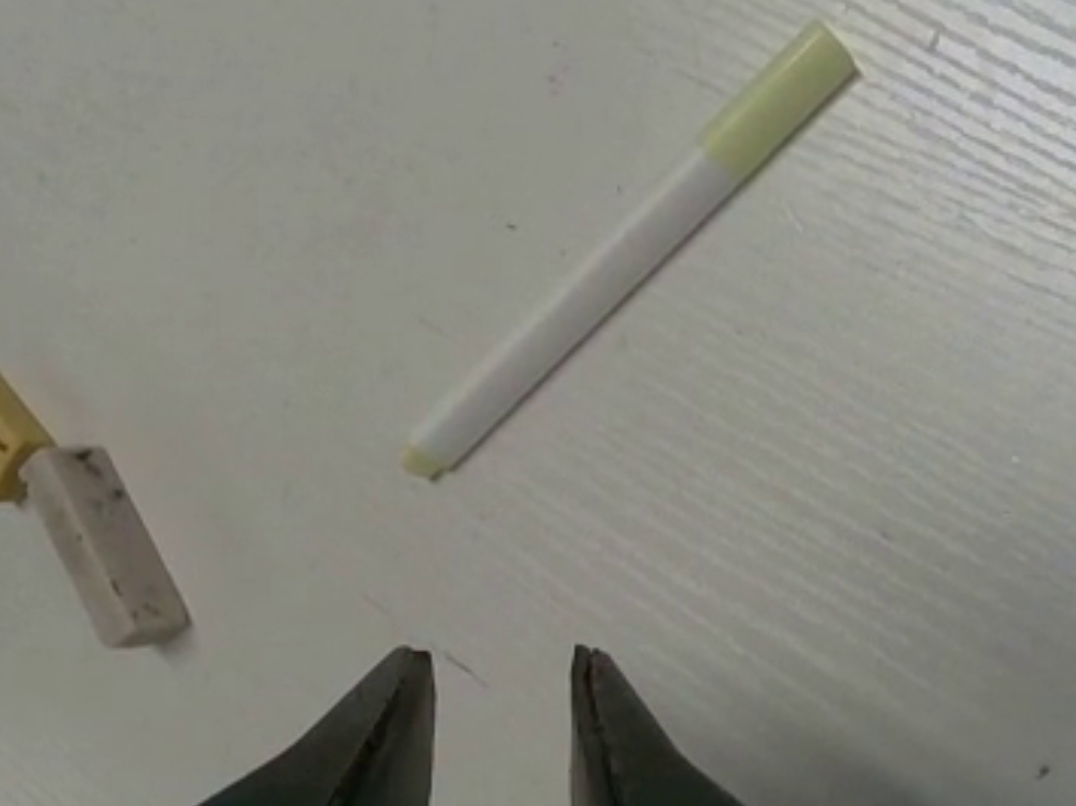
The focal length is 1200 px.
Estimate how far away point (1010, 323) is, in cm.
21.2
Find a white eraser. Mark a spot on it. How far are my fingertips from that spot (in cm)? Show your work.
Where the fingertips would meet: at (500, 677), depth ≈ 14.9 cm
White eraser: at (101, 539), depth ≈ 29.7 cm
Forward = object depth - fingertip depth = 29.7 - 14.9 = 14.8 cm
Right of the fingertips ≈ -10.6 cm
Down from the fingertips ≈ -1.8 cm
Total distance = sqrt(forward^2 + right^2 + down^2) = sqrt(14.8^2 + (-10.6)^2 + (-1.8)^2) = 18.3 cm
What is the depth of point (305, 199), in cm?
28.0
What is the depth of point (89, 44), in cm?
30.8
